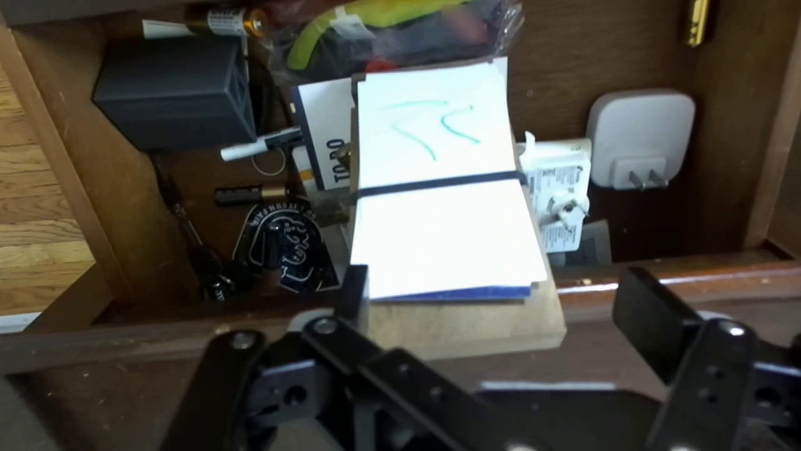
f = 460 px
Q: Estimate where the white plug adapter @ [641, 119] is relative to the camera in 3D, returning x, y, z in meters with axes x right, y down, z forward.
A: (0.142, -0.064, 0.275)
